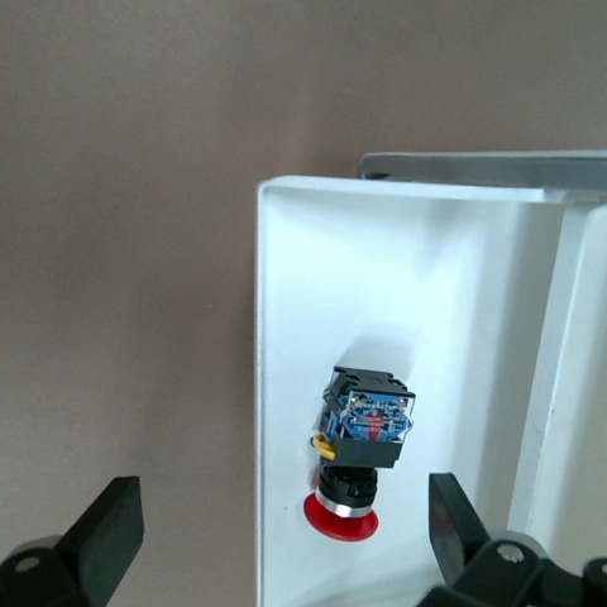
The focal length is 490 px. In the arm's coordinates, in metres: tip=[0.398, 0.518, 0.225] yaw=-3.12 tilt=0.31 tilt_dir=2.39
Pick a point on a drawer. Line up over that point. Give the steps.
Drawer: pixel (290, 381)
Going straight down, the gripper lands at: (256, 383)
Gap right in the image ~ 0.016 m
Gap up in the image ~ -0.002 m
Image right, in the arm's axes = (cos(yaw), sin(yaw)) = (cos(-3.12), sin(-3.12)) = (-1.000, -0.022)
Image up, in the arm's axes = (-sin(yaw), cos(yaw)) = (0.022, -1.000)
Move = gap right * image right + gap up * image up = 0.016 * (-1.000, -0.022) + (-0.002) * (0.022, -1.000) = (-0.016, 0.002) m
Target = tip + move = (0.398, 0.518) + (-0.016, 0.002) = (0.382, 0.520) m
Length of the move = sqrt((-0.016)**2 + 0.002**2) = 0.016 m
Lined up to begin with (within 0.02 m)? 0.016 < 0.02, so yes
